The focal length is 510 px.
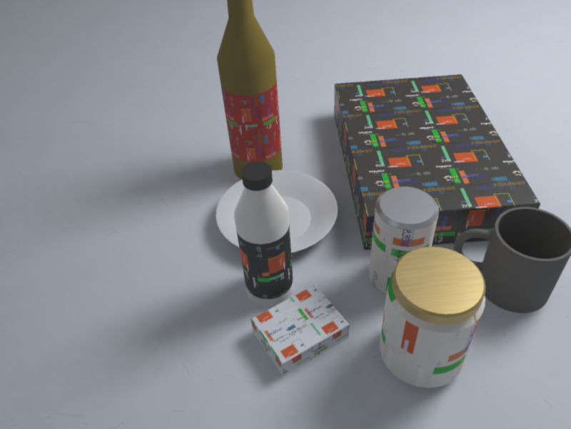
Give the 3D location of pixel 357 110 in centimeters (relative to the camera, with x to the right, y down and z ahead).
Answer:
(11.1, -16.0, 78.6)

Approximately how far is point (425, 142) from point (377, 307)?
25.8 cm

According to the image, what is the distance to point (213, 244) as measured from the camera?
683mm

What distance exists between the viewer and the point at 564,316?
0.576 meters

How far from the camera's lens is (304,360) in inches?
21.43

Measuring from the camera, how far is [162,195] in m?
0.760

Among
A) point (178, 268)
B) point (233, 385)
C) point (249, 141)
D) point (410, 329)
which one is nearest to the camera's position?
point (410, 329)

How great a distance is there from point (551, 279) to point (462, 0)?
0.889 meters

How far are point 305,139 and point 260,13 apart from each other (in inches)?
20.58

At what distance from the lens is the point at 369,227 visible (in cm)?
63.2

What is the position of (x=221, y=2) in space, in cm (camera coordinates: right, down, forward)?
(-15.9, -52.7, 127.3)

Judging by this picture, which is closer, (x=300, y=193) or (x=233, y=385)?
(x=233, y=385)

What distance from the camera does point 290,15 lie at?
1.197 metres

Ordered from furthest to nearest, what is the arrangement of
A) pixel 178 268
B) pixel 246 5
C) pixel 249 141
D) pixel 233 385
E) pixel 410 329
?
pixel 249 141 → pixel 178 268 → pixel 246 5 → pixel 233 385 → pixel 410 329

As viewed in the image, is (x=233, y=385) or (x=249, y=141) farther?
(x=249, y=141)

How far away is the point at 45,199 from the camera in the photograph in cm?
76.8

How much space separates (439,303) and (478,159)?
310mm

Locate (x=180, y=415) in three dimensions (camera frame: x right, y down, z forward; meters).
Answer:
(-0.106, 0.202, 0.517)

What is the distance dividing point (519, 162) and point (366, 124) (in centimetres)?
24.1

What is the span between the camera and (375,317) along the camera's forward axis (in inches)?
23.16

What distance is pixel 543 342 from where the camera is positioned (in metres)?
0.554

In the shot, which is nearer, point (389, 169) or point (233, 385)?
point (233, 385)

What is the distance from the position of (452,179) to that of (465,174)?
2.1cm
